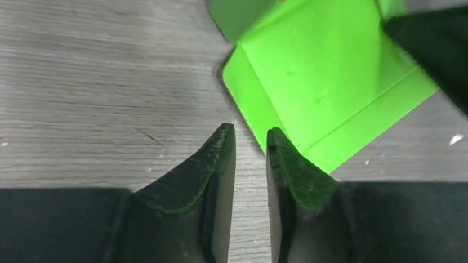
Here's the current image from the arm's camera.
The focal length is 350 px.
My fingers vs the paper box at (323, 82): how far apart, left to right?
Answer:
right 45 millimeters
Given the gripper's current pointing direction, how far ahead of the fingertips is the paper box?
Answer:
about 64 millimeters
